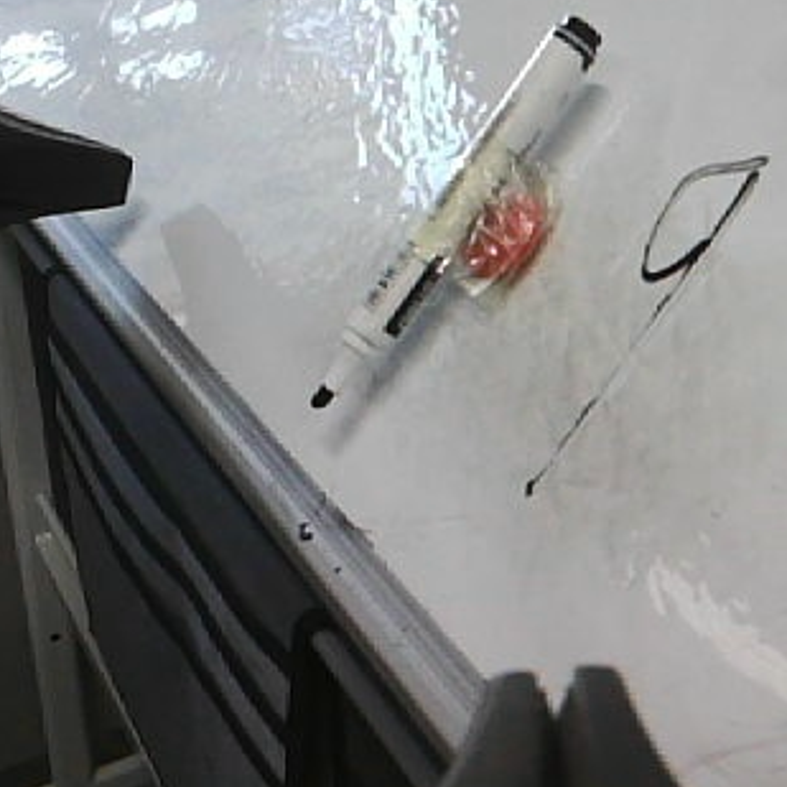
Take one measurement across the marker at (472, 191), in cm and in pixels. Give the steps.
Real size: about 13.9 cm
Edge pixels: (324, 405), (587, 26)
Apparent size = sqrt((587 - 324)^2 + (405 - 26)^2) = 461 px
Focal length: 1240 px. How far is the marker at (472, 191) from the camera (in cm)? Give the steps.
Distance from the camera = focal length * real size / apparent size = 1240 * 13.9 / 461 = 37.4 cm
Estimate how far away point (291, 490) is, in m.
0.391
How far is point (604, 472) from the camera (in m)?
0.318
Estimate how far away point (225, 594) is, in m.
0.462
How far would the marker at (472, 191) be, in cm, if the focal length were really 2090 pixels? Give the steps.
Distance from the camera = focal length * real size / apparent size = 2090 * 13.9 / 461 = 63.0 cm
